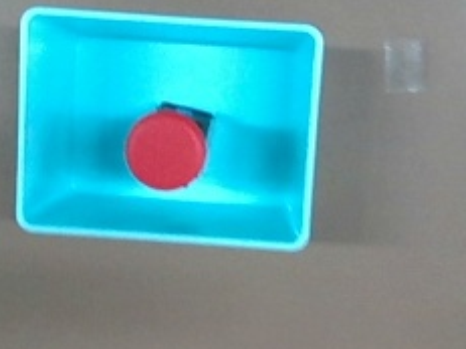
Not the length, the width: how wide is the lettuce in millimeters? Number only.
Not found
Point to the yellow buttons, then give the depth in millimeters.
Not visible
